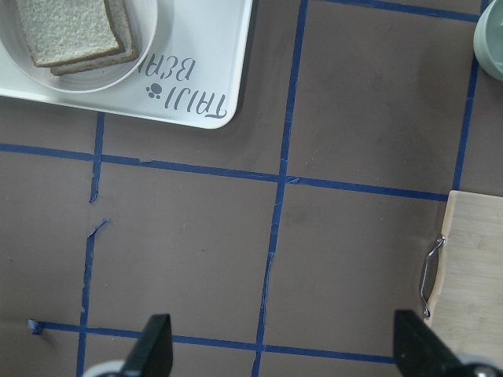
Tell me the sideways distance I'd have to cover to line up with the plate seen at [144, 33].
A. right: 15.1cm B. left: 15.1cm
B.
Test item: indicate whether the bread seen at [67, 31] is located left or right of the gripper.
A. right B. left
B.
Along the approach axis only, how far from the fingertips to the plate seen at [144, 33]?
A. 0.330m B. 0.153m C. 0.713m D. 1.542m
A.
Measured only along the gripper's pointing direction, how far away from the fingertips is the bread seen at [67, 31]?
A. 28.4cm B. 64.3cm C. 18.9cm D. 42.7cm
A.
